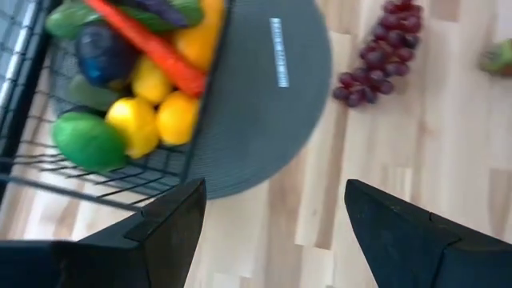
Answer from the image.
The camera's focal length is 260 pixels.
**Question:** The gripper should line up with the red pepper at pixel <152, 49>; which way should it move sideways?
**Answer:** Left.

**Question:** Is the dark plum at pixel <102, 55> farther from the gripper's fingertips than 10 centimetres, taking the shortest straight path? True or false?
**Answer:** True.

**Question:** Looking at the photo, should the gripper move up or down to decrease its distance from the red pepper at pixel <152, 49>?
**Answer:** Up.

